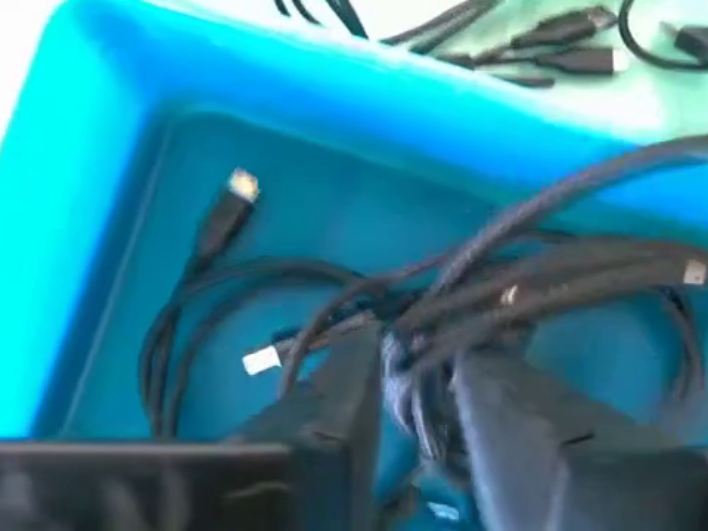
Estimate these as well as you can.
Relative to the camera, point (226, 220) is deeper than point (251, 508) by 16.0 cm.
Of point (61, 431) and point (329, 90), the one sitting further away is point (61, 431).
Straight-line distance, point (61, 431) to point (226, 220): 10.9 cm.
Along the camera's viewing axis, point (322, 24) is 20.4 cm out.
